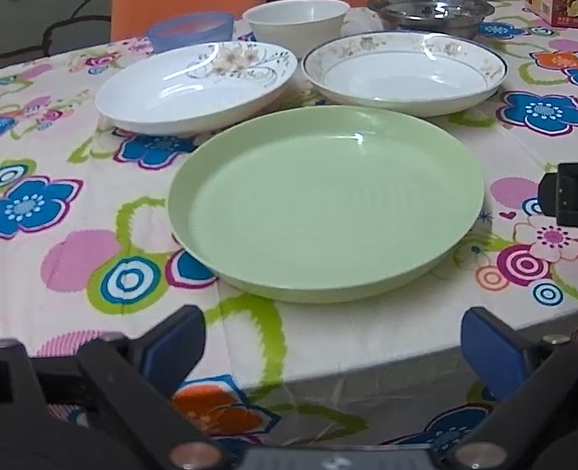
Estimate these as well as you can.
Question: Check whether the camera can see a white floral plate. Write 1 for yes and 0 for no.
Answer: 1

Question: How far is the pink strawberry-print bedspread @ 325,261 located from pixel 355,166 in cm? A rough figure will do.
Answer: I can't see the pink strawberry-print bedspread here.

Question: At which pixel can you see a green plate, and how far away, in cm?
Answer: 325,199, 29cm

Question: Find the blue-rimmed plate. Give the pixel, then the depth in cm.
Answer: I don't see the blue-rimmed plate anywhere in the frame.

